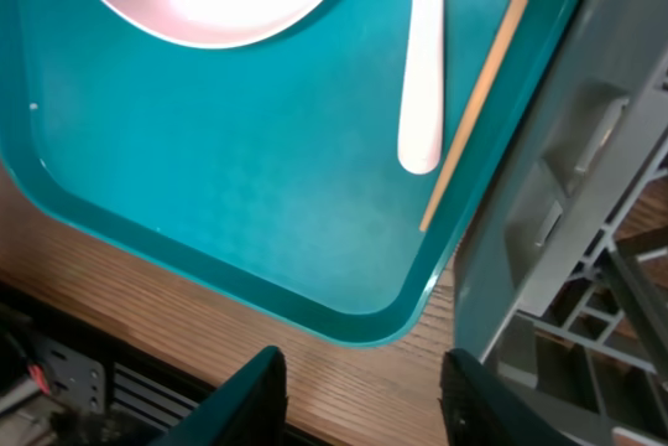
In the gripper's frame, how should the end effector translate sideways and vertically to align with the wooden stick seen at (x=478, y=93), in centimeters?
To line the gripper up with the wooden stick seen at (x=478, y=93) in its own frame, it should move 5.3 cm right and 4.8 cm up.
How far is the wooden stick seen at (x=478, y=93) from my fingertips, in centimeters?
The separation between the fingertips and the wooden stick seen at (x=478, y=93) measures 14.0 cm.
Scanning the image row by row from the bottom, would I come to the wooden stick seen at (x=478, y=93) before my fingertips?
No.
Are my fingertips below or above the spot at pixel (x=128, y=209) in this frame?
The fingertips appear below the spot at pixel (x=128, y=209) in the frame.
